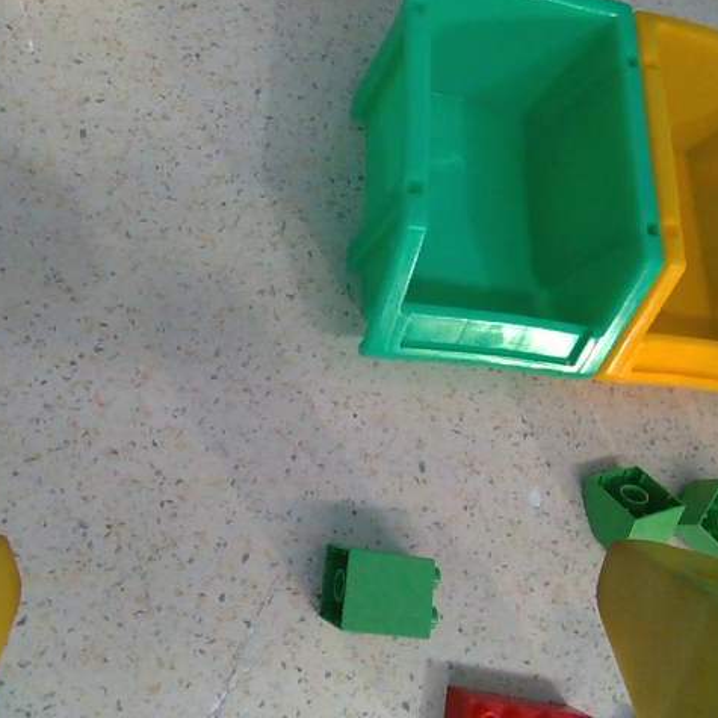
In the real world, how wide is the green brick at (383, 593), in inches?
Around 1.2 in across.
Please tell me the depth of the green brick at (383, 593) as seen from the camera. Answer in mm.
237 mm, roughly.
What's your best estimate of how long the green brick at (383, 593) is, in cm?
I'd say 4.7 cm.
